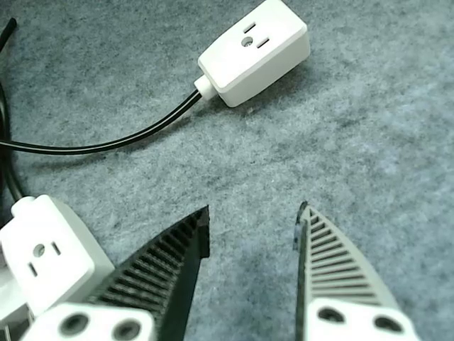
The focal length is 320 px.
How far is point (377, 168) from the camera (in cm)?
13.6
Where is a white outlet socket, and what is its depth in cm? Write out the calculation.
Location: (255, 51)
Opposite edges: (213, 84), (300, 18)
Apparent size = √((300 − 213)² + (84 − 18)²) = 109 px
True size ≈ 4.8 cm
Distance = focal length × true size / apparent size = 320 × 4.8 / 109 = 14.1 cm
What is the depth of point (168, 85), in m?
0.175
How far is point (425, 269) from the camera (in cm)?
11.9
